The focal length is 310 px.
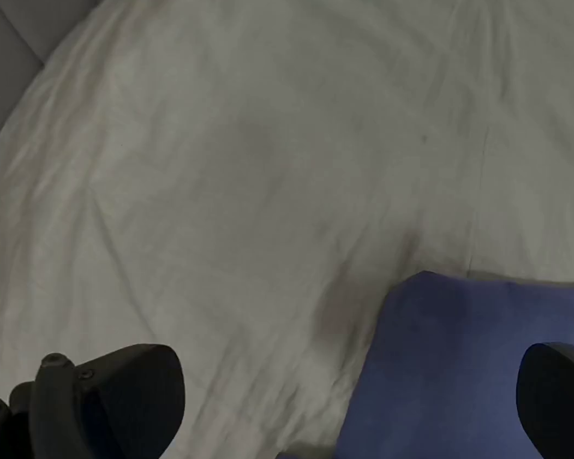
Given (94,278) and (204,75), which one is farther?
(204,75)

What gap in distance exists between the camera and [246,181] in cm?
17.4

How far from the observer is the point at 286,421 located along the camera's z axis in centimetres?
13.0

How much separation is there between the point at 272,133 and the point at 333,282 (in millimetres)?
95

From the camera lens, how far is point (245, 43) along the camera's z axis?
0.22 meters

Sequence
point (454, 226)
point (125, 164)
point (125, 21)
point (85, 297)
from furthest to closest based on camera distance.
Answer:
point (125, 21), point (125, 164), point (85, 297), point (454, 226)

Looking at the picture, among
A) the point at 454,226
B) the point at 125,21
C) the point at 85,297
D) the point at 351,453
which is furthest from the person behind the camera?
the point at 125,21

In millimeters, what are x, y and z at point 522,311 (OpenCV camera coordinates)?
(111, 44, 118)

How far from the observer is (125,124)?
0.22 metres

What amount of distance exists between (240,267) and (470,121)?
0.512 ft

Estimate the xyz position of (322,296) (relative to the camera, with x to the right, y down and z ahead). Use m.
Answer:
(0.016, 0.032, 0.145)

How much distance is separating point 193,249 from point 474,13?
0.28 meters

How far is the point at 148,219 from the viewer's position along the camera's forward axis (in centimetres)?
18.2

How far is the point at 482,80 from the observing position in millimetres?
161

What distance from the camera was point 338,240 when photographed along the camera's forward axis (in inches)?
5.95

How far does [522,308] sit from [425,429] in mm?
75

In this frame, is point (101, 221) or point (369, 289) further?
point (101, 221)

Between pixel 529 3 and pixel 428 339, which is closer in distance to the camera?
pixel 428 339

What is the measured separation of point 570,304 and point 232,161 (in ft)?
0.68

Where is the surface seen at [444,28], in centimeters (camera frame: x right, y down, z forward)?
(11.6, -15.6, 18.2)

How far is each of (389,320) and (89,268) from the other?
18.4 cm

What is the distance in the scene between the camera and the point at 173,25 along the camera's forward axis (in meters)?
0.25

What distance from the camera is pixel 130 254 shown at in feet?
0.58
